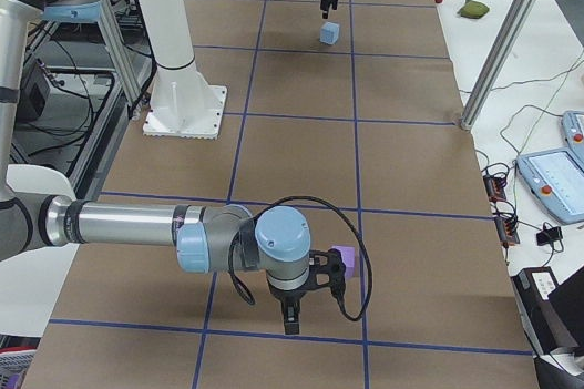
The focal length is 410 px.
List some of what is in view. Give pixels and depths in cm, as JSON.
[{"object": "green bean bag", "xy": [473, 9], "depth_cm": 203.6}]
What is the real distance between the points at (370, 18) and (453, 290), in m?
1.344
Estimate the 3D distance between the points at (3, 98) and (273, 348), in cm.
74.1
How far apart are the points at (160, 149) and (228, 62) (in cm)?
51.5
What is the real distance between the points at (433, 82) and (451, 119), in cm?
21.3
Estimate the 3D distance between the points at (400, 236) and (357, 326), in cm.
30.5
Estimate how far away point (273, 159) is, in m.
1.347
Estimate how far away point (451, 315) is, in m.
1.044
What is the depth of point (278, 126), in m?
1.442
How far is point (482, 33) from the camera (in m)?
1.948
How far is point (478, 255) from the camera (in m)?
1.146
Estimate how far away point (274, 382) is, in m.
0.951
